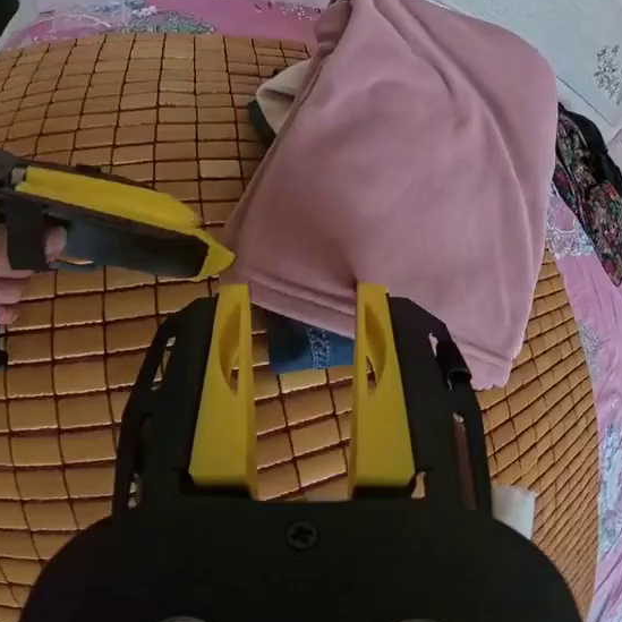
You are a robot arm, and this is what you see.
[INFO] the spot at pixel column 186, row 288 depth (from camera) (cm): 22.7
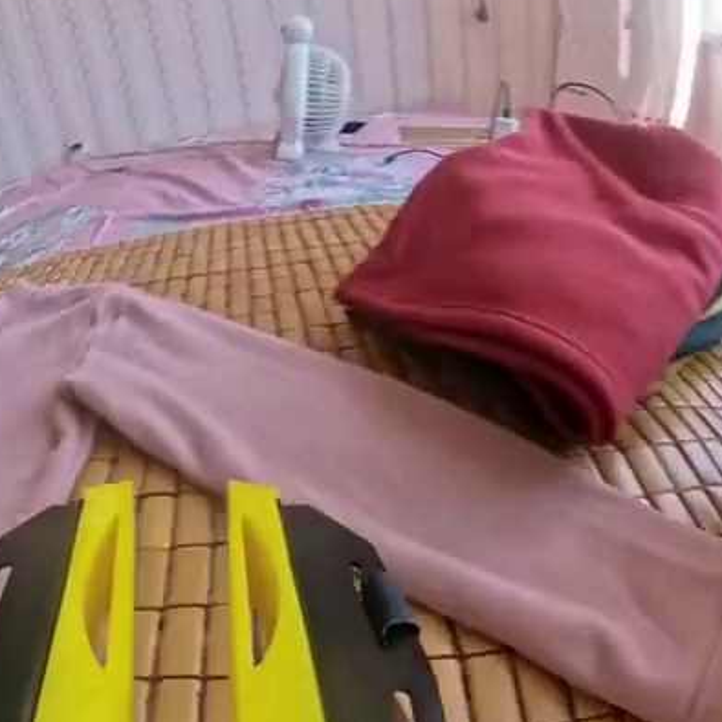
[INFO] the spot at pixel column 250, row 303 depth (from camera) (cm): 54.7
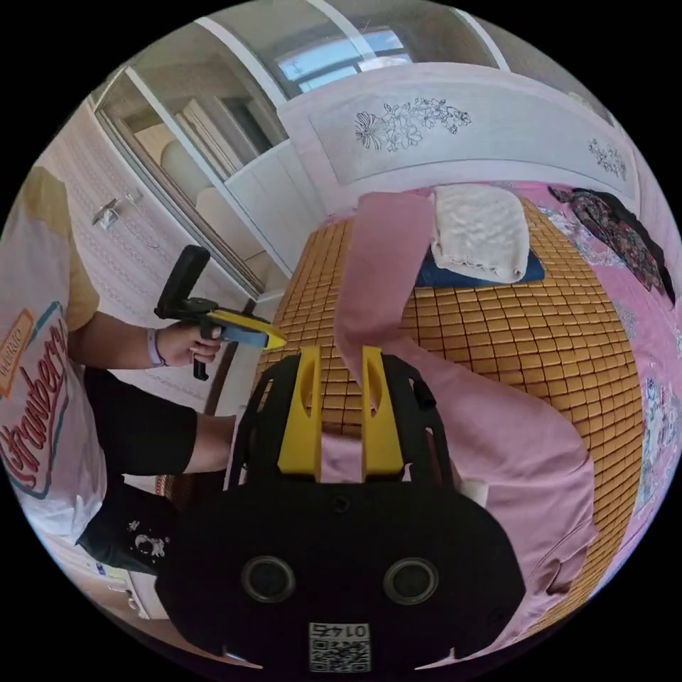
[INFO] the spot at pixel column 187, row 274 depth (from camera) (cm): 20.9
